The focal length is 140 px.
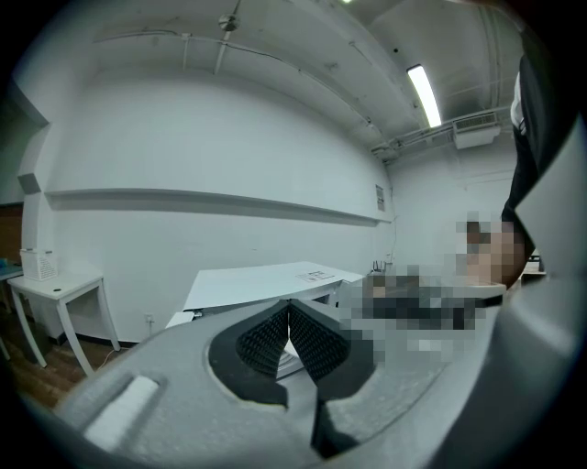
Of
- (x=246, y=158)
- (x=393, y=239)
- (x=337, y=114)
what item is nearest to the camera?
(x=246, y=158)

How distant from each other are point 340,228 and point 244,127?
6.027ft

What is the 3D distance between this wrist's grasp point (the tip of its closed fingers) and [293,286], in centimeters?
21.0

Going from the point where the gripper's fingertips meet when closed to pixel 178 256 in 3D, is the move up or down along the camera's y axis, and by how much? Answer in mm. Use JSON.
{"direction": "down", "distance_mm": 159}

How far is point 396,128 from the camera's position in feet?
6.71

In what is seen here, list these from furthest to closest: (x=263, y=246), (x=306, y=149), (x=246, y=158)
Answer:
1. (x=306, y=149)
2. (x=263, y=246)
3. (x=246, y=158)

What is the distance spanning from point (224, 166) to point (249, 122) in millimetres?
614

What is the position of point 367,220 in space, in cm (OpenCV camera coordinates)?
(147.8, -24.7, 253.0)

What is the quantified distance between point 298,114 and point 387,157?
259.6cm

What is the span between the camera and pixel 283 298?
26.1 centimetres

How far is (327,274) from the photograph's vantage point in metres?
0.40

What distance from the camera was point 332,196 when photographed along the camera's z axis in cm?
179.4

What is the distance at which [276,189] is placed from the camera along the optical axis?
4.445ft

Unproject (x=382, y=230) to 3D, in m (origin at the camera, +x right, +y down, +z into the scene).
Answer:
(2.021, -0.054, 2.806)

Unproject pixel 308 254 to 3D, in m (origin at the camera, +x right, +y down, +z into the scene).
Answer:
(0.208, 0.274, 1.740)

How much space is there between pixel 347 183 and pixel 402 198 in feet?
6.64

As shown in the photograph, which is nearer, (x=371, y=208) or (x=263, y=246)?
(x=263, y=246)

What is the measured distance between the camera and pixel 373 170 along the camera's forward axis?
2581mm

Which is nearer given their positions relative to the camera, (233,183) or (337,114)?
(233,183)

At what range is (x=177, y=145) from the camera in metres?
0.86

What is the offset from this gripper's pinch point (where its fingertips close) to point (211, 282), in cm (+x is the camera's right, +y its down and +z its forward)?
(-21.1, 7.2, 19.8)

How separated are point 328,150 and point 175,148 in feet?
6.10

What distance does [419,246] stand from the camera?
248.6 cm

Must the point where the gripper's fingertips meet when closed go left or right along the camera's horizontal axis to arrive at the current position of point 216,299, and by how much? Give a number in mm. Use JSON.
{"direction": "left", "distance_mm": 145}

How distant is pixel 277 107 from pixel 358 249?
251.1 cm

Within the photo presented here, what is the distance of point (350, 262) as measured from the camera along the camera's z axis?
2221 mm

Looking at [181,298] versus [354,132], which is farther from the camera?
[354,132]
